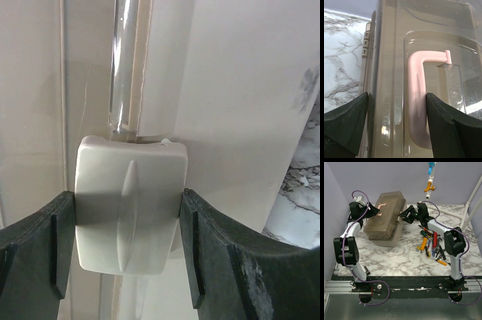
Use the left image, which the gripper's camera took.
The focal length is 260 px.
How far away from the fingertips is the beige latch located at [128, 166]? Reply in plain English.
From the fingertips, the distance to the beige latch located at [128, 166] comes to 2.7 cm.
